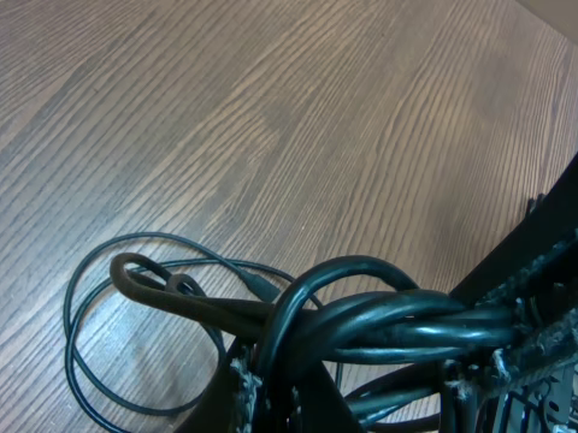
What depth does the camera see the spot at pixel (299, 324) at in centimetres? A rough figure will do.
Answer: ~8 centimeters.
Please report the distance between the lens and the spot at pixel (383, 49). (Unit: centimetres) A rough figure will do.
Answer: ~52 centimeters.
Tell me how far into the scene the spot at pixel (394, 332) sits, measured from the camera. (Unit: centimetres) A rough figure will do.
Answer: ~8 centimeters.
